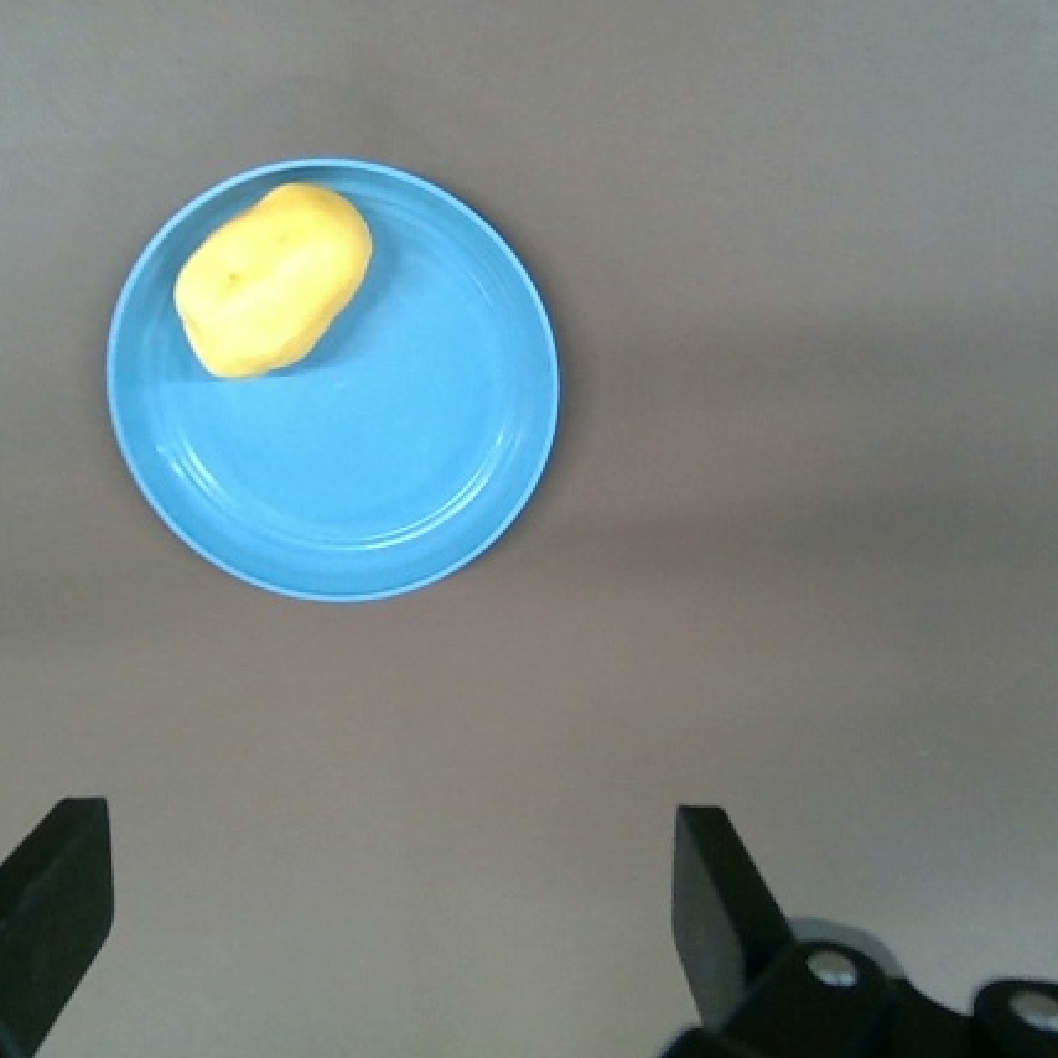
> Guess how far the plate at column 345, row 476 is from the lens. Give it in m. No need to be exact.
0.45m, roughly.
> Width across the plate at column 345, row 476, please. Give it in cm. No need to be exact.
Looks like 20cm.
